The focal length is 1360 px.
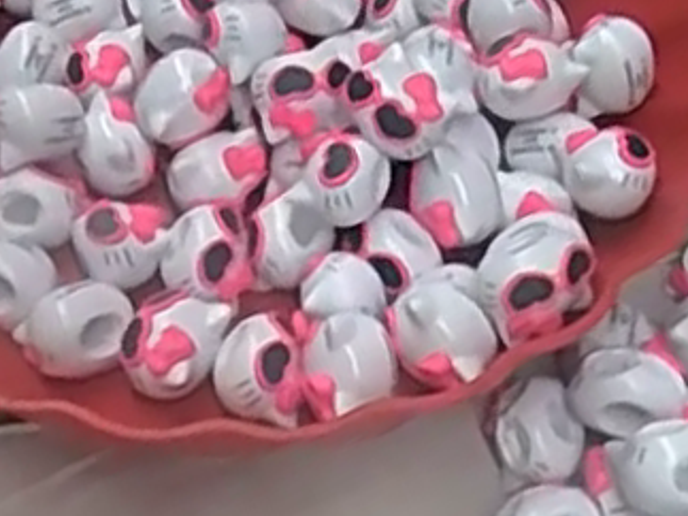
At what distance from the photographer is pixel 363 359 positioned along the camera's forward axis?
1.011 ft

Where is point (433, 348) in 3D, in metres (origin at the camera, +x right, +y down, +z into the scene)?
(0.020, 0.020, 0.306)

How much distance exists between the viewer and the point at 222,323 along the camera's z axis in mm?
327

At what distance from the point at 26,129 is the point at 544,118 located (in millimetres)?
135

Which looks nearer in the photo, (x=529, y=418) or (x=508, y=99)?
(x=529, y=418)

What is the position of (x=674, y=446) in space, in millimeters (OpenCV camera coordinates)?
(68, 39, 282)

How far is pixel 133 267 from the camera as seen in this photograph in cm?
33.4

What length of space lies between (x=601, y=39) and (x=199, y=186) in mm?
112

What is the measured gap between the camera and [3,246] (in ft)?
1.101

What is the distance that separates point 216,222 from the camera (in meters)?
0.336

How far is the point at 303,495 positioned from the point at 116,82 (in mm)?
126

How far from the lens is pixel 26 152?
1.126 feet

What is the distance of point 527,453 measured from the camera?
0.314 m

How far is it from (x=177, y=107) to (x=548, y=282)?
0.110 meters

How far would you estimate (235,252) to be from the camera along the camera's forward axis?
33.7 centimetres

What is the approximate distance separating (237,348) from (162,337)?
0.018m

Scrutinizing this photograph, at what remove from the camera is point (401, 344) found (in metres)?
0.309

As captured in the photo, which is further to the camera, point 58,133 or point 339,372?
point 58,133

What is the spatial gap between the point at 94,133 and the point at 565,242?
0.430ft

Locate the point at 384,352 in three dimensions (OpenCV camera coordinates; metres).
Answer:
(0.009, 0.022, 0.313)
